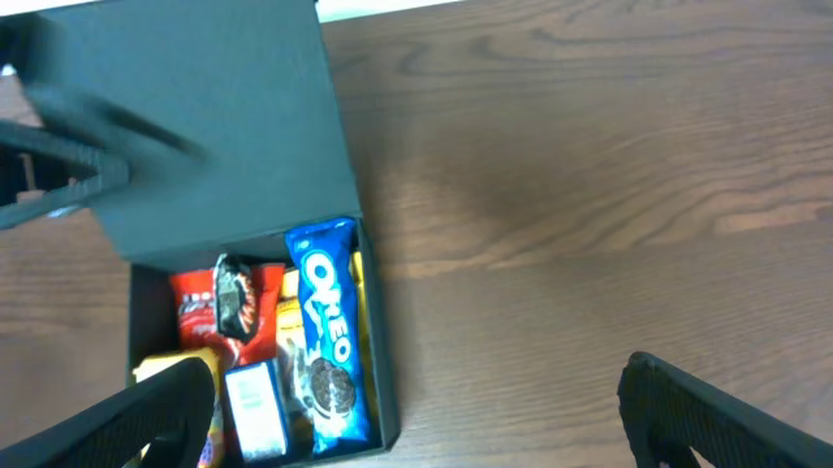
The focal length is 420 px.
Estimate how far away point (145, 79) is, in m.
0.26
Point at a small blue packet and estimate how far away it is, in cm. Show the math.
Location: (319, 242)
Edge pixels: (319, 223), (348, 441)
Size in the image = sqrt((348 - 319)^2 + (441 - 223)^2) = 220 px
Actual size: about 16.9 cm
Distance from the camera = focal length * actual size / size in the image = 420 * 16.9 / 220 = 32.3 cm
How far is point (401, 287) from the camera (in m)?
0.42
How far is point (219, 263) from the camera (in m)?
0.38
